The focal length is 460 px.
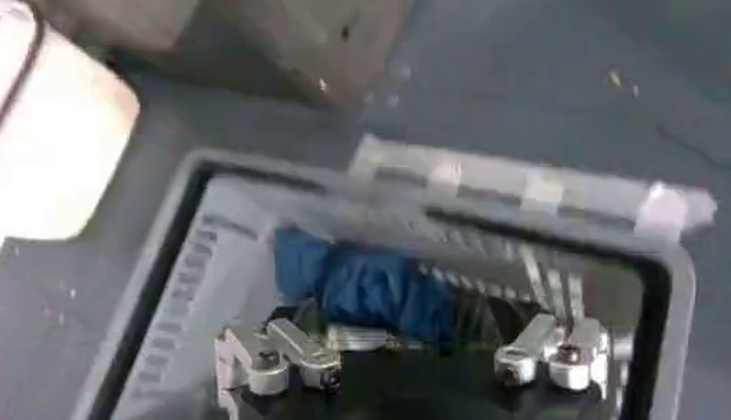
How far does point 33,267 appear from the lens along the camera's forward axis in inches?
37.82

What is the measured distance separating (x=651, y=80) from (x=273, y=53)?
45.7 cm

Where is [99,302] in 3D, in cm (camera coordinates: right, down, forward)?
(-47.4, 16.6, 83.7)

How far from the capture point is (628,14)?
54.3 cm

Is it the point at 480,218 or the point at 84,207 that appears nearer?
the point at 480,218

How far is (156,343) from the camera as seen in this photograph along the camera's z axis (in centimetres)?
45.1

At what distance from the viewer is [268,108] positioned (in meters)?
0.79

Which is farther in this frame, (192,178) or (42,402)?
(42,402)

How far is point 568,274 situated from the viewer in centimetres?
32.8

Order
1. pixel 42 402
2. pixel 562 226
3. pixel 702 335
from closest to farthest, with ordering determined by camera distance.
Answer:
pixel 562 226 < pixel 702 335 < pixel 42 402

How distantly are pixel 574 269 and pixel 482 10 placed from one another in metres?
0.47

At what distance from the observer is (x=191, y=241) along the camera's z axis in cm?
46.5

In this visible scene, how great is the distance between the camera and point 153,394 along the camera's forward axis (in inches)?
17.87

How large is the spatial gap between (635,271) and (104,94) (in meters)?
0.88

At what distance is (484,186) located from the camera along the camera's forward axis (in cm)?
55.3

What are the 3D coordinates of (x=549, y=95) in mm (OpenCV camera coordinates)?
(231, -143, 557)

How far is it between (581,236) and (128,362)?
407 millimetres

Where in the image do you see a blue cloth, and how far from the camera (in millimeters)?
[360,289], 477 millimeters
